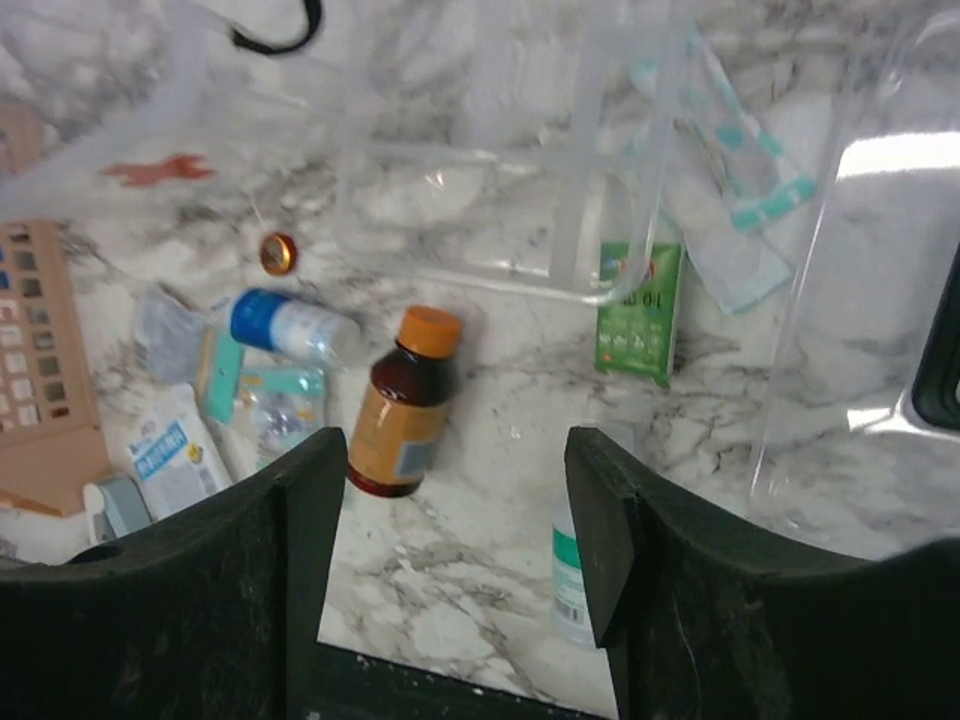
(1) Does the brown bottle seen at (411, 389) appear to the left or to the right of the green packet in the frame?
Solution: left
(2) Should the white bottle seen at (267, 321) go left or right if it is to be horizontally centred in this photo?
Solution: right
